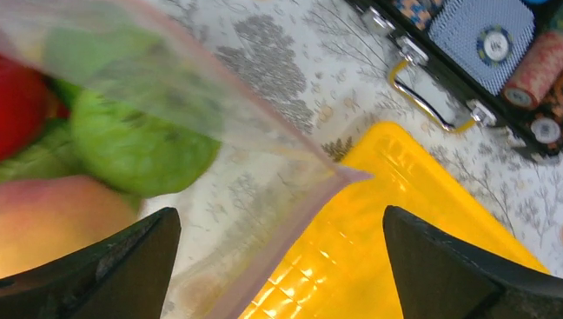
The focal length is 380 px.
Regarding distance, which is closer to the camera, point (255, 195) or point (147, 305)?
point (147, 305)

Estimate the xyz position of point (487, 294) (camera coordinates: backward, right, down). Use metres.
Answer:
(-0.072, 0.040, 0.026)

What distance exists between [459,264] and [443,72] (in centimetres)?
32.2

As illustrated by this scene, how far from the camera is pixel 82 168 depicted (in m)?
0.182

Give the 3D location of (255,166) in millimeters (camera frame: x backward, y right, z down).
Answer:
(-372, -25, 7)

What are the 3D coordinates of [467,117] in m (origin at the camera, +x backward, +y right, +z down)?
(-0.386, 0.192, -0.043)

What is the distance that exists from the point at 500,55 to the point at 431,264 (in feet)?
1.173

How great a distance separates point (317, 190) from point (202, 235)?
0.395 feet

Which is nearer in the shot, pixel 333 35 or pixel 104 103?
pixel 104 103

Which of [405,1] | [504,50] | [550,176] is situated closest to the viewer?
[405,1]

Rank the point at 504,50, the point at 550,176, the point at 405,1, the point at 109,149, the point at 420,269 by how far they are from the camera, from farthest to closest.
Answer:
the point at 550,176, the point at 504,50, the point at 405,1, the point at 109,149, the point at 420,269

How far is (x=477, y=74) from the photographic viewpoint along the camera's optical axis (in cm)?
37.7

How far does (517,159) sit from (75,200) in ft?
1.447

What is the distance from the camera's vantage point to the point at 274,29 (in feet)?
1.213

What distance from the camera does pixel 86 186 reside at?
0.167 meters

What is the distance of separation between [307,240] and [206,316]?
4.88 inches

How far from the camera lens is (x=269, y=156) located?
0.374 meters

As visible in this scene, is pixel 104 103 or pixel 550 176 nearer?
pixel 104 103

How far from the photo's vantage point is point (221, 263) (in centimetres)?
37.0

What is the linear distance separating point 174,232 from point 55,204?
0.053 metres

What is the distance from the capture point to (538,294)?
60 mm

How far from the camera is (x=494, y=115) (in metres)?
0.373

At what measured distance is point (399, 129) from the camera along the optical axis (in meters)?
0.329
